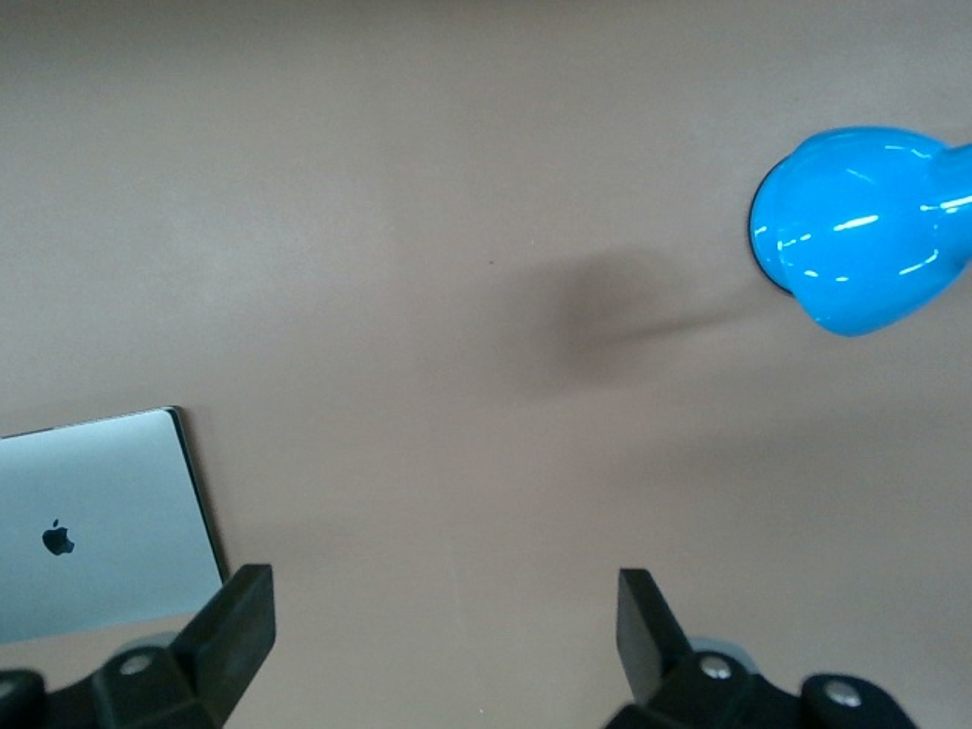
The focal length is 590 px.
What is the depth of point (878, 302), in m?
0.315
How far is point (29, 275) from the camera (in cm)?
56.0
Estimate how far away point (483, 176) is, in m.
0.541
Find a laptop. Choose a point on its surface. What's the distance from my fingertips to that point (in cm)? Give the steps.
Where the fingertips would meet: at (451, 580), depth ~ 16.4 cm
Laptop: at (107, 530), depth ~ 58.6 cm
Ahead = object depth - fingertip depth = 58.6 - 16.4 = 42.2 cm
Right of the fingertips ~ -37.5 cm
Down from the fingertips ~ 10.5 cm
Distance = sqrt(ahead**2 + right**2 + down**2) = sqrt(42.2**2 + (-37.5)**2 + 10.5**2) = 57.4 cm
